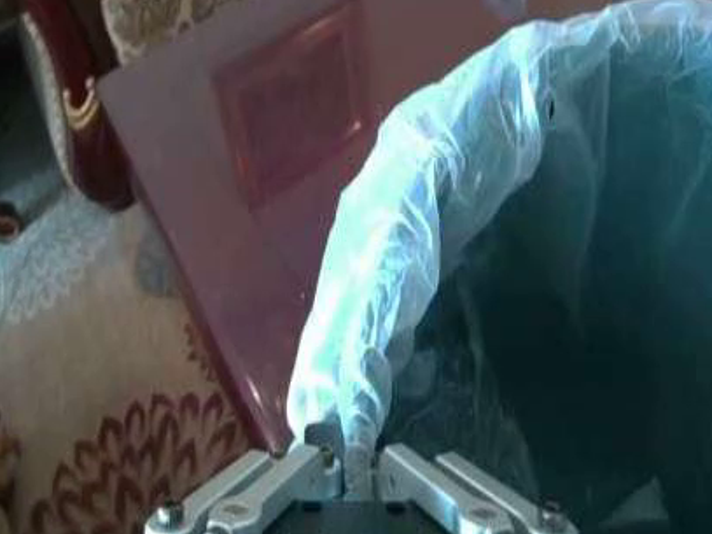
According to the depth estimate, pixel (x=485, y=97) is 0.209 m from the camera.
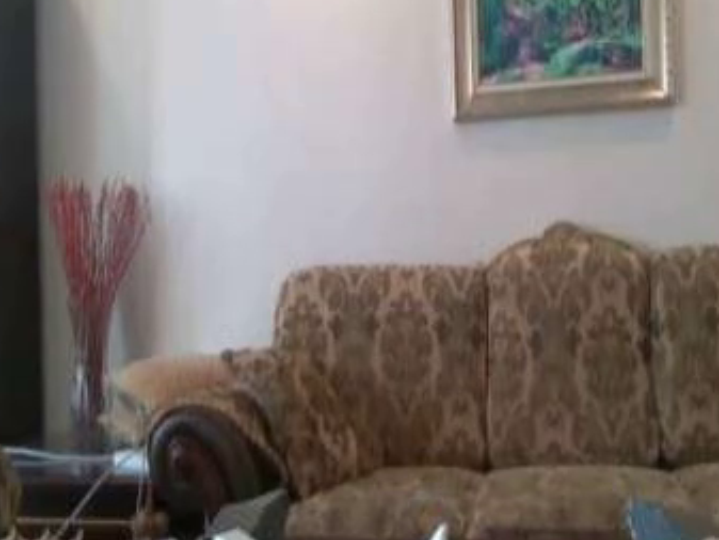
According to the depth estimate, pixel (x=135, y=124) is 2.938 m from the camera.
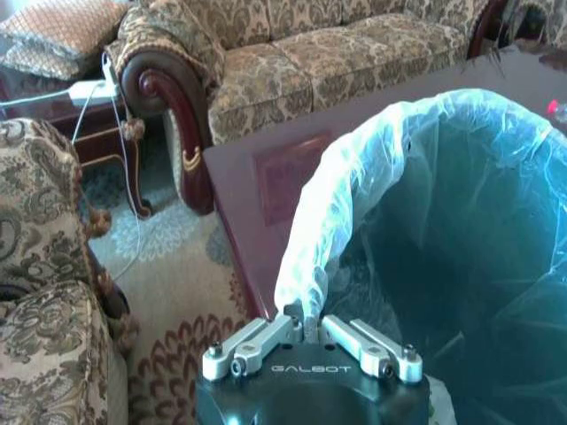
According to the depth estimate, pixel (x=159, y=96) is 1.204 m from the camera.
